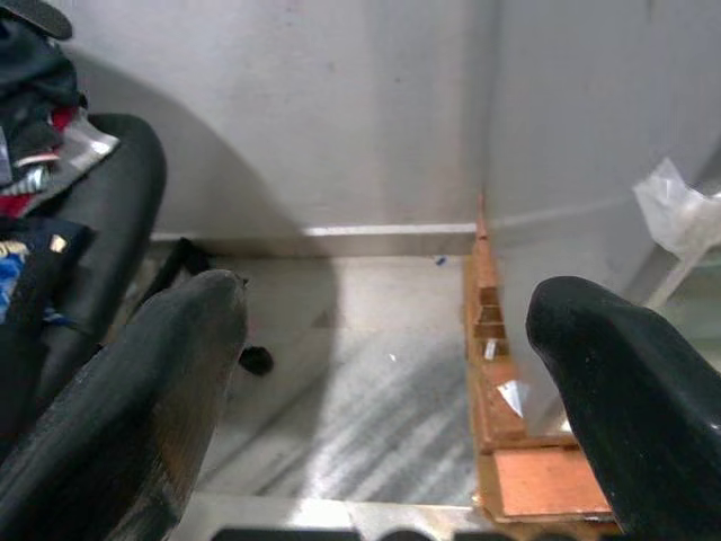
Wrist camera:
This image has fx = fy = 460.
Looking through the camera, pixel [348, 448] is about 813 millimeters away.
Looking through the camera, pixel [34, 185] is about 515 millimeters away.
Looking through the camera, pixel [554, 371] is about 92 millimeters away.
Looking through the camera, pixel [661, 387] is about 62 millimeters away.
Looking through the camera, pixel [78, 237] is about 500 millimeters away.
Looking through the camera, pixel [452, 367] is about 858 millimeters away.
